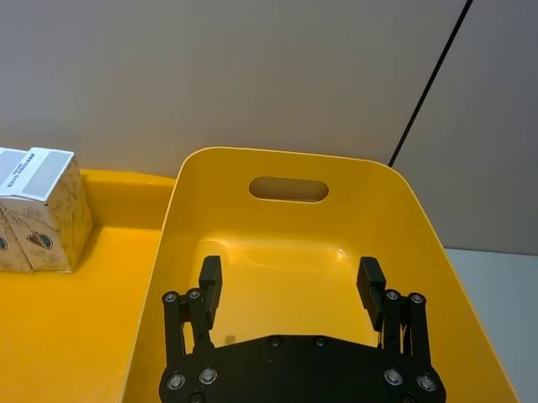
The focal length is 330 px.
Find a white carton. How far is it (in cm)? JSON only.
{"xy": [45, 209], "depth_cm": 25.1}
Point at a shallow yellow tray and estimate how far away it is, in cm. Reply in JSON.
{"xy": [68, 325], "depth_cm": 28.2}
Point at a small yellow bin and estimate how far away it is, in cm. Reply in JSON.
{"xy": [290, 251], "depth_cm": 37.3}
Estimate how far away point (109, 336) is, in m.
0.280
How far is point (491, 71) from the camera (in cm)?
25.7
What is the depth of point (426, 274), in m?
0.263
